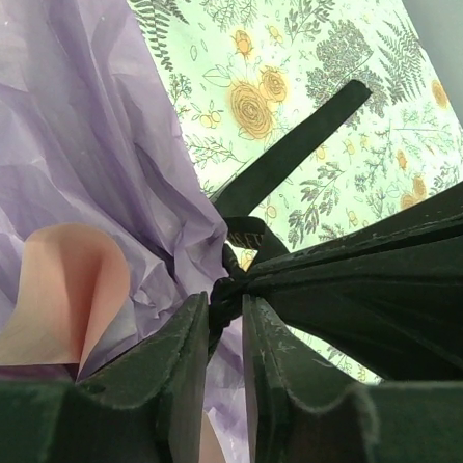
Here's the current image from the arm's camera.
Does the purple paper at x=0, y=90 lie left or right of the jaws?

left

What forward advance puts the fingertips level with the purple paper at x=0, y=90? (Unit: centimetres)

7.3

